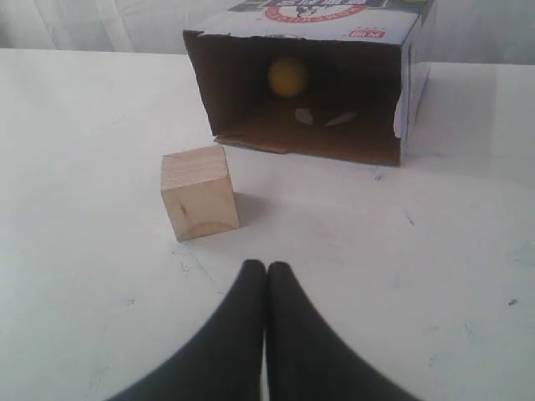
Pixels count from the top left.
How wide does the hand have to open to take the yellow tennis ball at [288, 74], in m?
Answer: Best guess: 0.057 m.
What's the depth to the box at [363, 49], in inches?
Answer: It's about 15.1 in away.
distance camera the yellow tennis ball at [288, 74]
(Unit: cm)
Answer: Looks like 58.2 cm.
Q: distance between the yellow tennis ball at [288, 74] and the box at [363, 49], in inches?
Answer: The distance is about 8.2 in.
